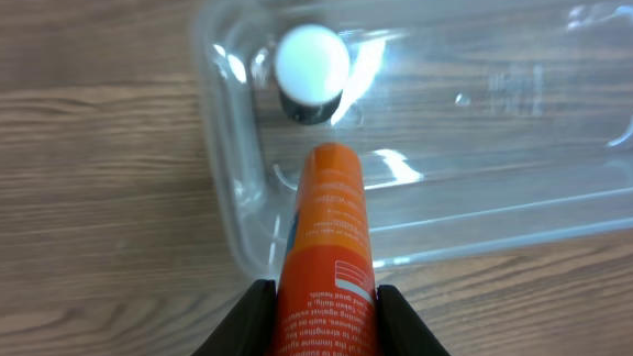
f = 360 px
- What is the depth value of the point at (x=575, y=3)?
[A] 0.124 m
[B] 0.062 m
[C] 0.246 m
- [C] 0.246 m
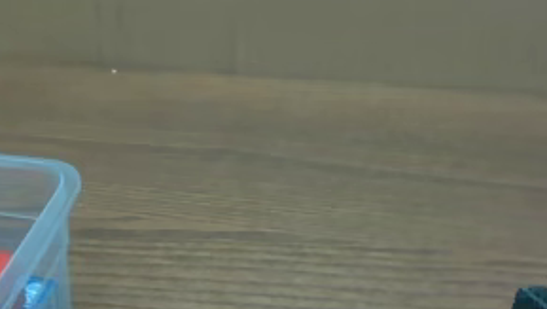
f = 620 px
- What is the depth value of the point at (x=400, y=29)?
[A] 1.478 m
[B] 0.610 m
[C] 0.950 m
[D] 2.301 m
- [B] 0.610 m
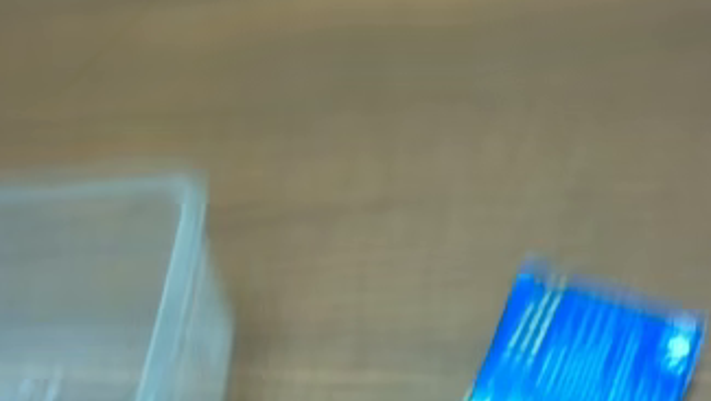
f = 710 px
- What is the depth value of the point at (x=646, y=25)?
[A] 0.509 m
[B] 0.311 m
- [A] 0.509 m
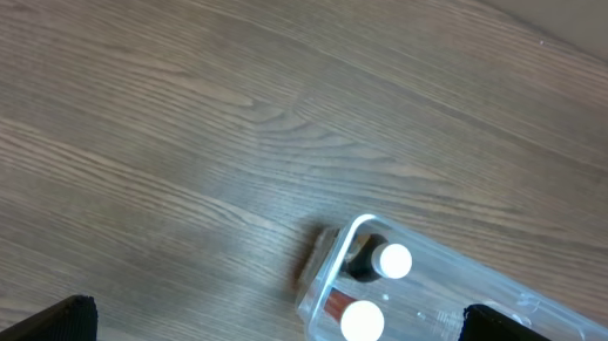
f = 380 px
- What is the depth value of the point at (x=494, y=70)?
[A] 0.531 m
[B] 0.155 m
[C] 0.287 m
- [A] 0.531 m
